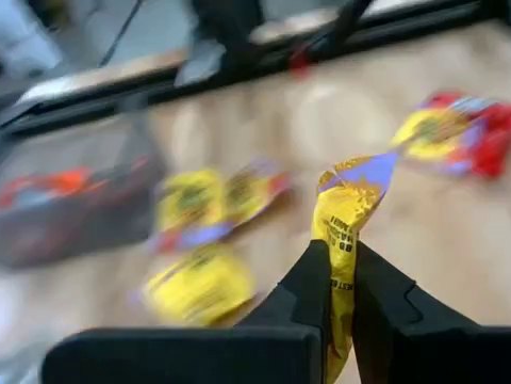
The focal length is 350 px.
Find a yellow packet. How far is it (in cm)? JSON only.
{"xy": [202, 287], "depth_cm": 26.8}
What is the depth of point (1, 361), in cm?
21.6
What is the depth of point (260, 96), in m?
0.463
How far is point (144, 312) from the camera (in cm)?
28.2
